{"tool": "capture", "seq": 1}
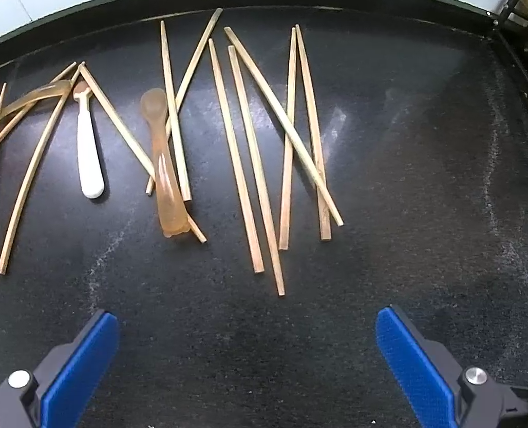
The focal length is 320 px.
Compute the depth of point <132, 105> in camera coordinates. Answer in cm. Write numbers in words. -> Twenty-five centimetres.
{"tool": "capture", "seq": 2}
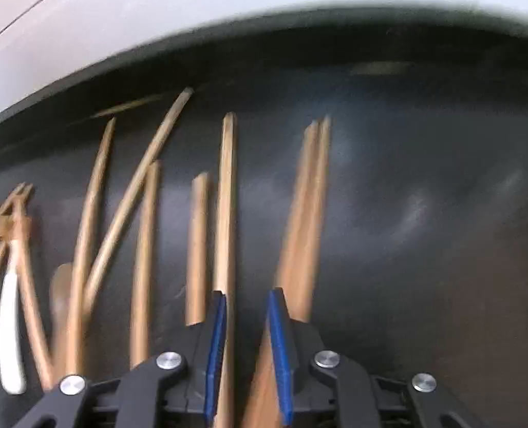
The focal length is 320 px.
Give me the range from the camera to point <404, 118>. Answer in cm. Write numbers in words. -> Fourteen centimetres.
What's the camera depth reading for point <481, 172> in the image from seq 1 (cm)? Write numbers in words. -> Twenty-four centimetres.
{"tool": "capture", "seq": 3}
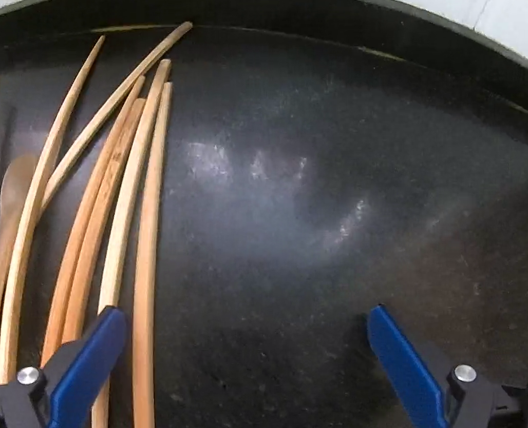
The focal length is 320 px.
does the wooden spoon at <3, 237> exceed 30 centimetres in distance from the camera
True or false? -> False.
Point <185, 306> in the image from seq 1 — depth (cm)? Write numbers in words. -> Nineteen centimetres.
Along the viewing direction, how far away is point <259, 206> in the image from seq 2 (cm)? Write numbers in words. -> Fourteen centimetres.
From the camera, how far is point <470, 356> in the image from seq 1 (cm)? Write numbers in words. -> Eighteen centimetres.
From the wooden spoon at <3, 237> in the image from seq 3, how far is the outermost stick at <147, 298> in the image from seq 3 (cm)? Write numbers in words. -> Eight centimetres.
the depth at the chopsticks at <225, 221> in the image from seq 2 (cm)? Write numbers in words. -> Fourteen centimetres.
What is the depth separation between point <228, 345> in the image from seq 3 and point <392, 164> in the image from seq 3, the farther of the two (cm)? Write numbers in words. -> Five centimetres.
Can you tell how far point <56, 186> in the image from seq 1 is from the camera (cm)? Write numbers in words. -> Twenty-two centimetres.
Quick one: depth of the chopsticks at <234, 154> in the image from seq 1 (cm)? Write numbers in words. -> Twenty-three centimetres.
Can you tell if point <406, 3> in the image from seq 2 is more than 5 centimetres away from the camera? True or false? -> True.
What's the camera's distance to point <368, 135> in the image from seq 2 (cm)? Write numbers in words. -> Fourteen centimetres.
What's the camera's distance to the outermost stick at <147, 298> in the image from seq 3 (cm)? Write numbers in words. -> Eleven centimetres.
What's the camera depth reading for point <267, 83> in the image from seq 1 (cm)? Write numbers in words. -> Twenty-six centimetres.
